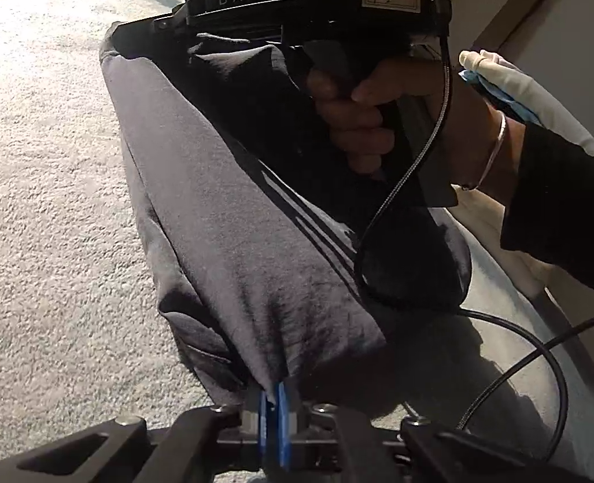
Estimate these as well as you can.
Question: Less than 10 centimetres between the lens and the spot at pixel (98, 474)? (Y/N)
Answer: Y.

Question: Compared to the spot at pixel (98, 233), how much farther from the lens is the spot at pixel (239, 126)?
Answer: 9.3 centimetres.

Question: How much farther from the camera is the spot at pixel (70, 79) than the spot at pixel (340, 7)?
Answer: 5.1 centimetres.

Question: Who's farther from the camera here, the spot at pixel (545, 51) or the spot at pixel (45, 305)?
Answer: The spot at pixel (545, 51).

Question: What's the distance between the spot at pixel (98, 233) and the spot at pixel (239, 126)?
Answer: 12.5 centimetres.

